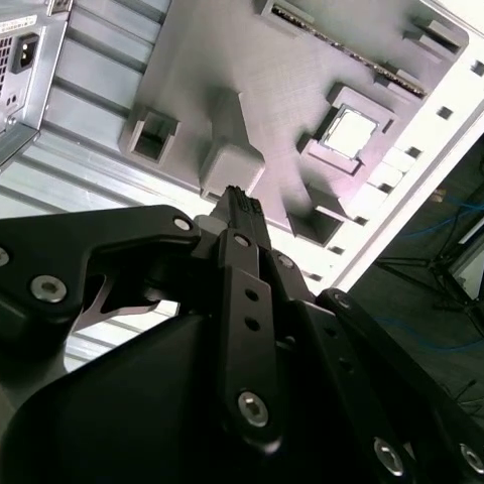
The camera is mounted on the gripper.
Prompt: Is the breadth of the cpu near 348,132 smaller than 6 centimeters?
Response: Yes

